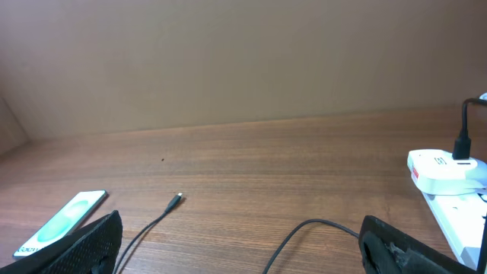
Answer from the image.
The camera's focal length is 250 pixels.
> Along the approach direction, how far is the white adapter at (x=445, y=176) past the fingertips?
about 6.6 in
> lateral delta fingertips to the white adapter at (x=445, y=176)
right 9.2 in
